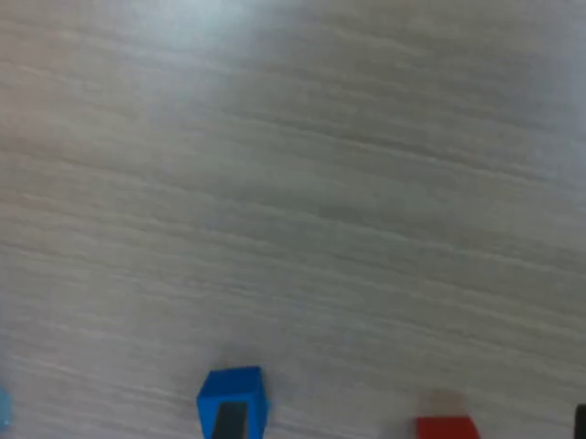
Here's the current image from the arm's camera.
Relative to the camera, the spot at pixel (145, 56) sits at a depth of two hundred forty-one millimetres.
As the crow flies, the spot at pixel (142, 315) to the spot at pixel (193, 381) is forty-one millimetres.
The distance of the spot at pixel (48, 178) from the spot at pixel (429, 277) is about one hundred seventy-eight millimetres.
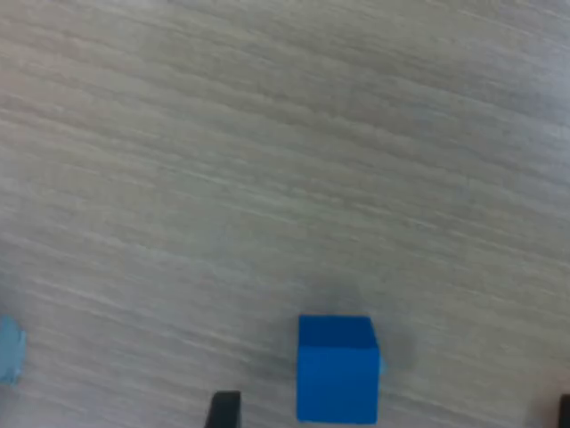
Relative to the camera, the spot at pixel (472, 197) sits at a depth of one hundred eighty-one millimetres.
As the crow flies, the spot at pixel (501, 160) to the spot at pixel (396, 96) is forty millimetres.
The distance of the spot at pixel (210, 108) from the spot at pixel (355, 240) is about sixty-five millimetres.
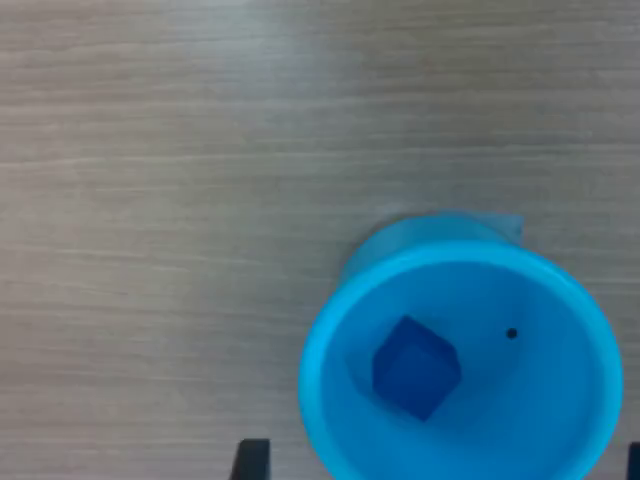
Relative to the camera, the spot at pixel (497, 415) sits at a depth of two hundred thirty-nine millimetres.
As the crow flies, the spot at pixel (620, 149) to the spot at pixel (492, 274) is sixty-eight millimetres.
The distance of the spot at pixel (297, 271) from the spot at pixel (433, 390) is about seventy-four millimetres.
